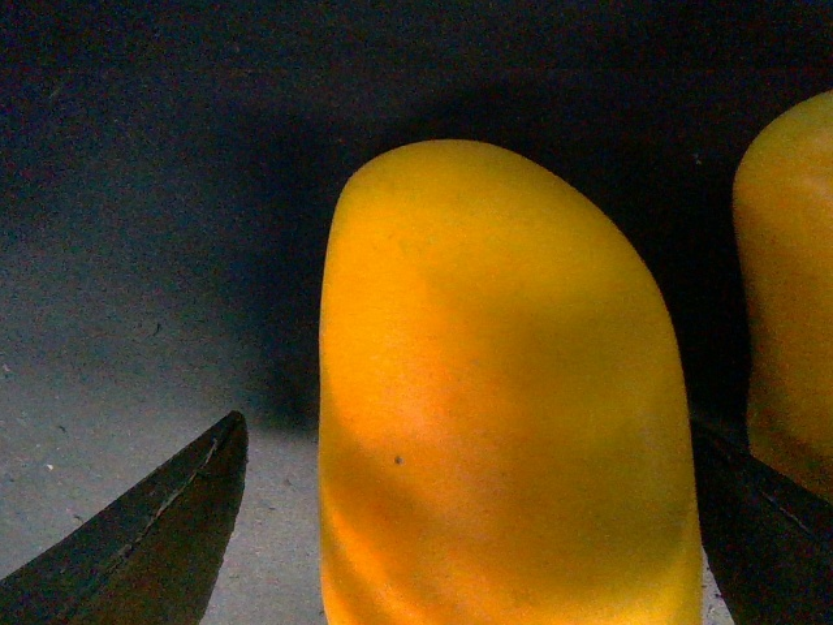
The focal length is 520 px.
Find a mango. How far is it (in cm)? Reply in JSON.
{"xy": [503, 326], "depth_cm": 6.9}
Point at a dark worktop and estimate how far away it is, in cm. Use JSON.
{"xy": [132, 259], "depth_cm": 11.1}
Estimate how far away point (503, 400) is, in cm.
6.8
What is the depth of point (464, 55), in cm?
10.6
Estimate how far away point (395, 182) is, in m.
0.077
